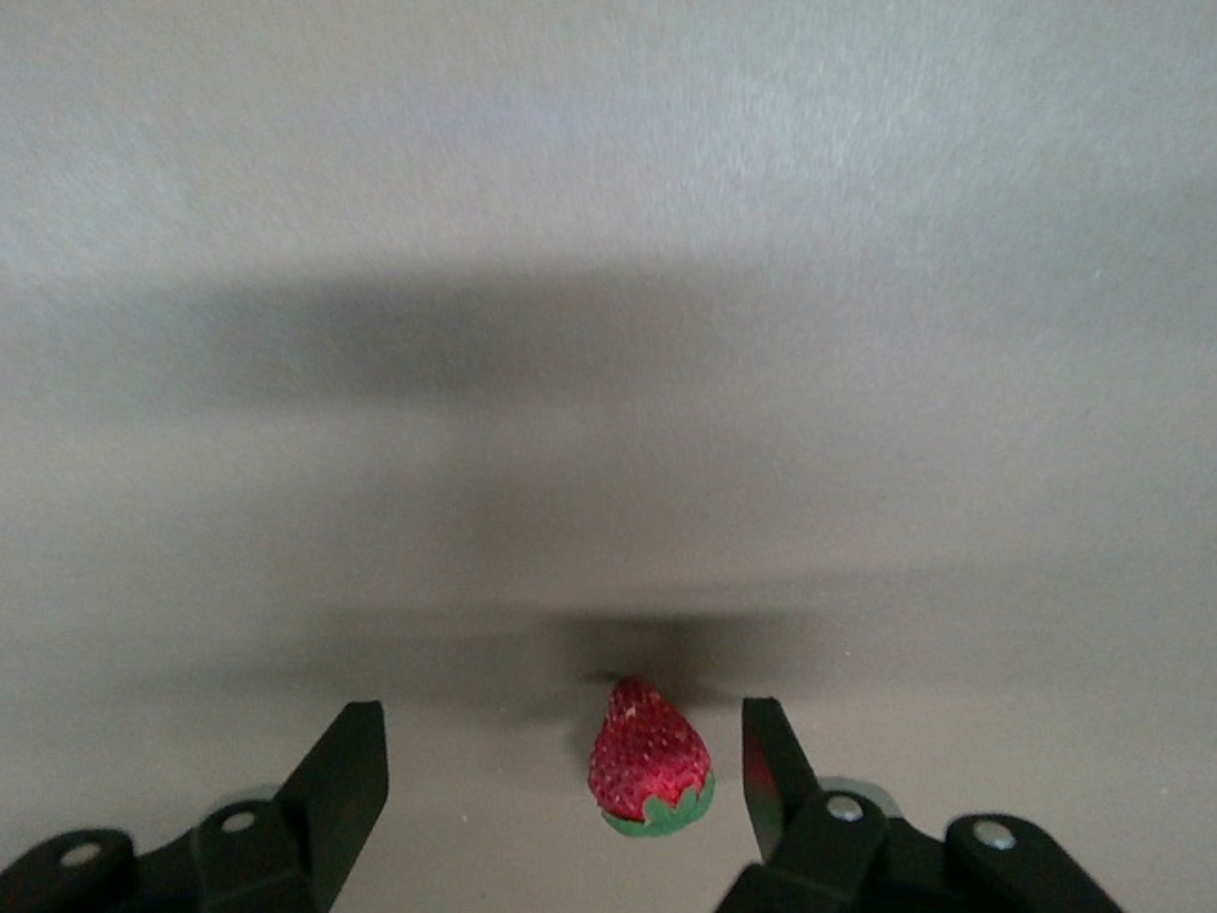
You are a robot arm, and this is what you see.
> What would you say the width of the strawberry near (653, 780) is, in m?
approx. 0.027 m
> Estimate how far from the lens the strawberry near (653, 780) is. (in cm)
approx. 16.0 cm
